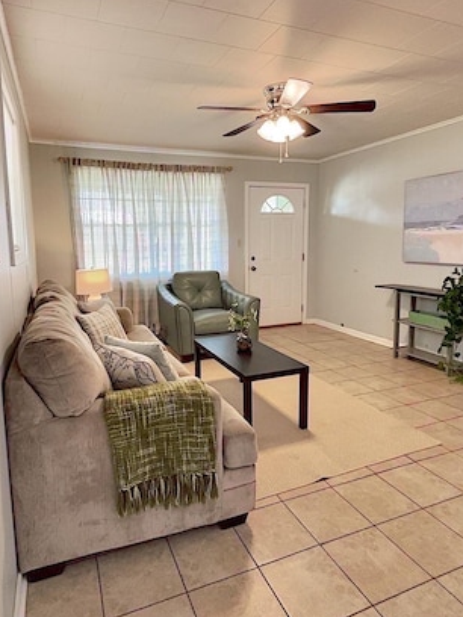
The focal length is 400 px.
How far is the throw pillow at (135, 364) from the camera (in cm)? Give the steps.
Endpoints: (96, 349), (166, 381)
True span ≈ 34.6 cm
Apparent span = √((166 − 96)² + (381 − 349)²) = 77 px
Depth = focal length × true span / apparent span = 400 × 34.6 / 77 = 179.7 cm
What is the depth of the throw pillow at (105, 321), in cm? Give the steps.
Endpoints: (80, 326), (119, 315)
True span ≈ 26.4 cm
Apparent span = √((119 − 80)² + (326 − 315)²) = 41 px
Depth = focal length × true span / apparent span = 400 × 26.4 / 41 = 257.6 cm
